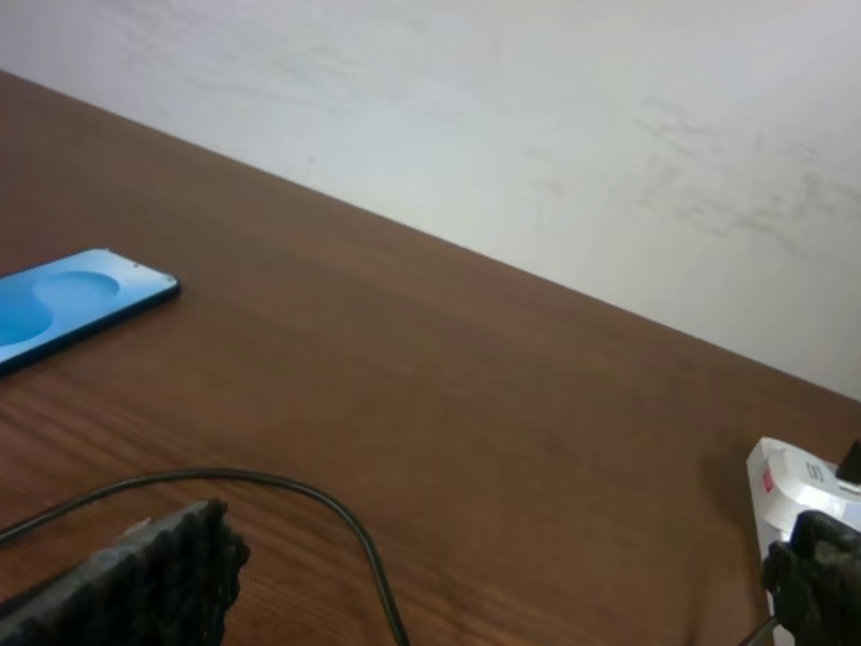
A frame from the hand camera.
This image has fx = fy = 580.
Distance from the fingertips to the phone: 38.1 cm.
